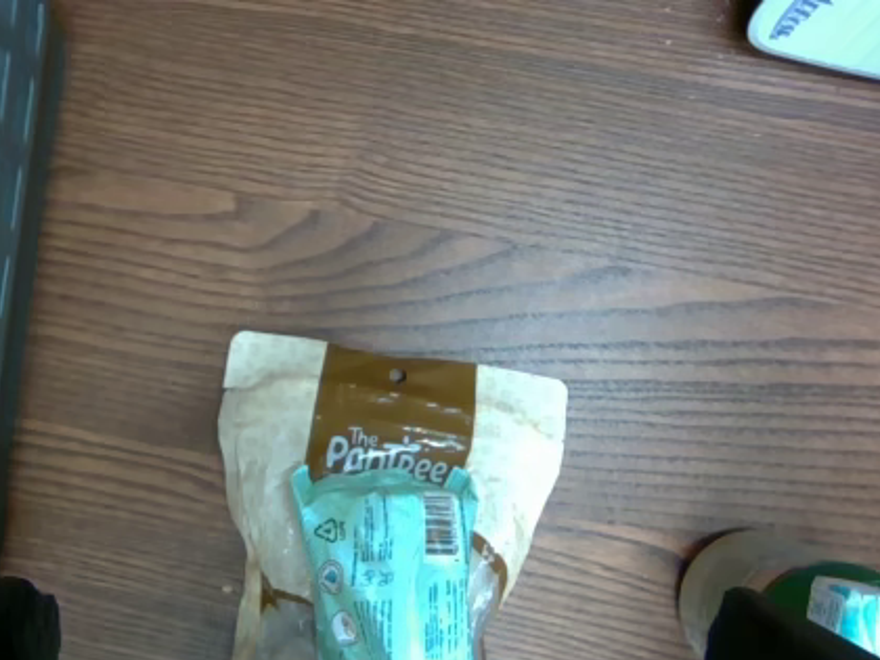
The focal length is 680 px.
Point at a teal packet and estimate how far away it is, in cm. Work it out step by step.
Location: (388, 524)
Edges: (314, 612), (465, 608)
Span in the image = sqrt((465 - 314)^2 + (612 - 608)^2) = 151 px
Actual span: about 5.9 cm
Distance = focal length * actual span / span in the image = 680 * 5.9 / 151 = 26.6 cm
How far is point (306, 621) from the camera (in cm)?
26.5
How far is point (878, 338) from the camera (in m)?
0.311
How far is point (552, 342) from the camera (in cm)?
31.4
